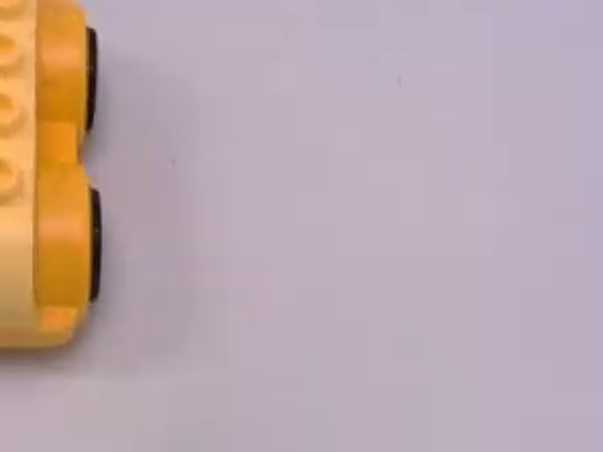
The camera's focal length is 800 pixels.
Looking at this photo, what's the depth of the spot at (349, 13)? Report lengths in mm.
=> 261 mm
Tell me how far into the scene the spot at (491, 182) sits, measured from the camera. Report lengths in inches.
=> 9.6 in
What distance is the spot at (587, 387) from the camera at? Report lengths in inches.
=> 8.6 in
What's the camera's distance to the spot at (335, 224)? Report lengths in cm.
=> 22.0 cm
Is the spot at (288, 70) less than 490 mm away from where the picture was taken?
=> Yes
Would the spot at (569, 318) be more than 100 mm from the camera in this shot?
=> Yes
